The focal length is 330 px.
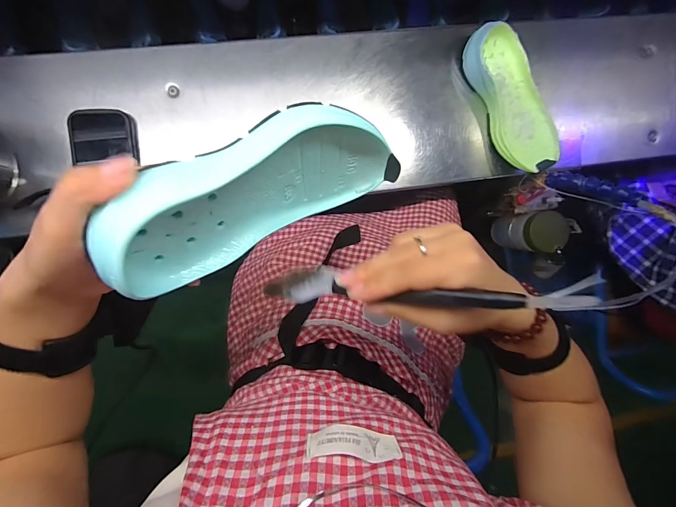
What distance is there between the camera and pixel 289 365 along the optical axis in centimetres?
36.9

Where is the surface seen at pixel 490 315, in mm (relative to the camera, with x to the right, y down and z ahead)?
(105, 42, 225)

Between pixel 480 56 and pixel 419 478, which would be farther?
pixel 480 56

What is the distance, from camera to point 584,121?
1.855ft

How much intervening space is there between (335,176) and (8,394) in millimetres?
297

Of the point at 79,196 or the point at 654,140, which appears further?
the point at 654,140

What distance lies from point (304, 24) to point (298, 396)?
0.634 m

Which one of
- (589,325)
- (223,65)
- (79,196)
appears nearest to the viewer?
(79,196)

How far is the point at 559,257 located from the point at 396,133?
0.825 metres

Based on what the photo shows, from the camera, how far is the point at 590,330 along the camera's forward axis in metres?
0.871

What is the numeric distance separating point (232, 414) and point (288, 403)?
4.5 cm

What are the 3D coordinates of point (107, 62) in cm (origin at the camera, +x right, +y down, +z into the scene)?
(-31.0, -25.7, 44.2)

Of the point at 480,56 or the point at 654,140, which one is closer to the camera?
the point at 480,56

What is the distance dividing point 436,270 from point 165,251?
16.5cm

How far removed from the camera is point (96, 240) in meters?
0.167

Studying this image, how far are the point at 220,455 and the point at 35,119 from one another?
51.8cm

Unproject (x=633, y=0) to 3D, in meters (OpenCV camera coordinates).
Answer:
(0.548, -0.469, 0.609)

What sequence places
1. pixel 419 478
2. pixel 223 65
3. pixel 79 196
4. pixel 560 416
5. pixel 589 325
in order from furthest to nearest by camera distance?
pixel 589 325
pixel 223 65
pixel 560 416
pixel 419 478
pixel 79 196

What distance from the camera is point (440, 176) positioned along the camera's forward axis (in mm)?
533

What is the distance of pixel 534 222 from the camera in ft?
1.918

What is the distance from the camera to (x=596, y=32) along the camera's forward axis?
1.939 feet

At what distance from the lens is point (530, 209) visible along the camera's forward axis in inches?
24.23

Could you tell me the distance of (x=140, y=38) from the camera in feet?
1.638
